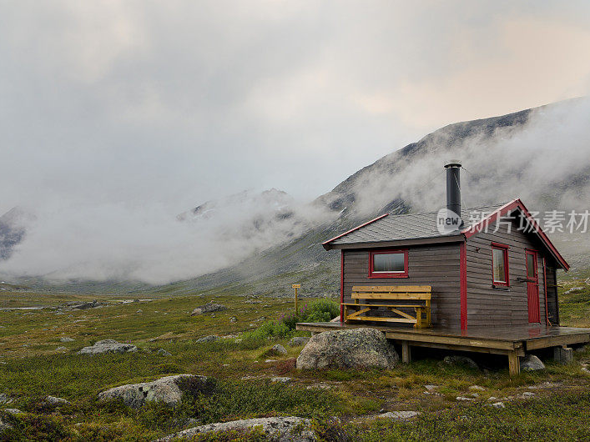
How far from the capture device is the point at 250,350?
21.2m

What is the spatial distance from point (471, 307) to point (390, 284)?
355 cm

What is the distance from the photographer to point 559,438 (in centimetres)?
747

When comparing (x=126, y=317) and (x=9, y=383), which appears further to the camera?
(x=126, y=317)

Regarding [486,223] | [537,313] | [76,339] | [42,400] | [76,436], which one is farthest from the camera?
[76,339]

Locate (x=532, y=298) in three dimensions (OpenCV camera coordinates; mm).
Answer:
(12674, 4125, 22641)

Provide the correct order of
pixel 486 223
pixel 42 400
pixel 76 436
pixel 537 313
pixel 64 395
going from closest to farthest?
pixel 76 436 < pixel 42 400 < pixel 64 395 < pixel 486 223 < pixel 537 313

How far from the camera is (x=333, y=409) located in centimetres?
989

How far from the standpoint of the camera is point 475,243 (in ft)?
59.8

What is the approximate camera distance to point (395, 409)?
10417 millimetres

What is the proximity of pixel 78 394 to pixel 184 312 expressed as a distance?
66.0 meters

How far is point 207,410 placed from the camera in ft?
29.0

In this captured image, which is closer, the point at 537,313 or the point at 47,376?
the point at 47,376

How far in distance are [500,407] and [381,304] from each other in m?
9.56

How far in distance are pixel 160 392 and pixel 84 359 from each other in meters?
13.1

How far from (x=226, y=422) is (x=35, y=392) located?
872 cm

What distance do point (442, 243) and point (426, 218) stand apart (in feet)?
12.2

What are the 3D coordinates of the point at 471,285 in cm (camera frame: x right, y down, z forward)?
(744, 273, 1783)

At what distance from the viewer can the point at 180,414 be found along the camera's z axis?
8.57 meters

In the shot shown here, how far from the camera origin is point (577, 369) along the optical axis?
14849 mm

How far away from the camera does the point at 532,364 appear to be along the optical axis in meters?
14.7

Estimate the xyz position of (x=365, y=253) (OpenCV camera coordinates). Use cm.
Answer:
(348, 163, 2070)

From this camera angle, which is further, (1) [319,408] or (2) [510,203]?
(2) [510,203]
